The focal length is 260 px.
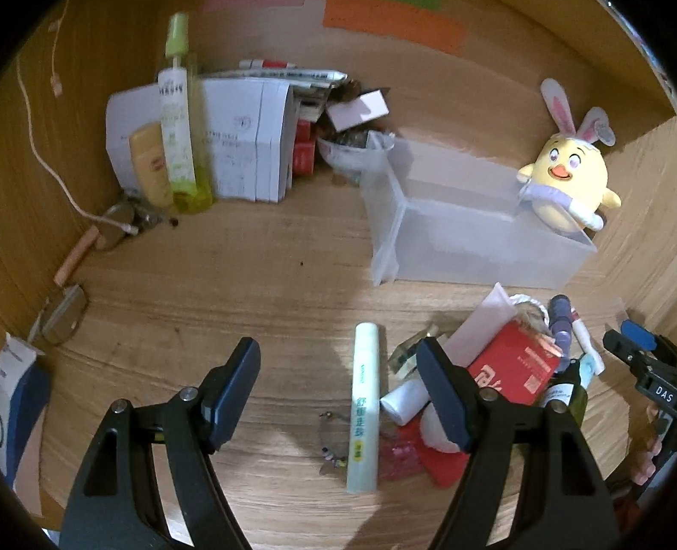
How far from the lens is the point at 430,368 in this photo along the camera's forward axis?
8.9 cm

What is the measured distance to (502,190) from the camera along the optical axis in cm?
31.1

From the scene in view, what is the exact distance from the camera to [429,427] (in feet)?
0.386

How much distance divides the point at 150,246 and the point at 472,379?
275 millimetres

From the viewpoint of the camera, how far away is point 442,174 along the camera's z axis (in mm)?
301

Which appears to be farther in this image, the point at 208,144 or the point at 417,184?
the point at 417,184

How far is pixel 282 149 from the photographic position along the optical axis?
23.7 centimetres

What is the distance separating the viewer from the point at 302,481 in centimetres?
10.8

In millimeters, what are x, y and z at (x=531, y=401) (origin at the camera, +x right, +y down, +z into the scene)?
(128, 84, 124)

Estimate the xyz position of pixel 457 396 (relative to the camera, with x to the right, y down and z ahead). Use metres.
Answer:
(0.036, 0.037, 0.068)

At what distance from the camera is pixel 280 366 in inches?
6.15

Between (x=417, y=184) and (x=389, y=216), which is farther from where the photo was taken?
(x=417, y=184)

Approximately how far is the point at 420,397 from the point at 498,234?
0.445ft

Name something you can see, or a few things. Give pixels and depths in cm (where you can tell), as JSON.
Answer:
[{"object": "red packet", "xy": [514, 369], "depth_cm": 14.3}, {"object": "pale green tube", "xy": [365, 399], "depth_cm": 13.3}, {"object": "clear plastic bin", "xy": [467, 254]}, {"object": "green spray bottle", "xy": [179, 126], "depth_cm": 18.3}, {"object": "bowl", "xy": [348, 156], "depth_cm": 29.6}]

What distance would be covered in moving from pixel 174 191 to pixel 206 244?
8.0cm

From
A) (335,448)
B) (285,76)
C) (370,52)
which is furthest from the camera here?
(370,52)

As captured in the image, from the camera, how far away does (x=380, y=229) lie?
0.678ft

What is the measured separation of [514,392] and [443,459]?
0.065 metres
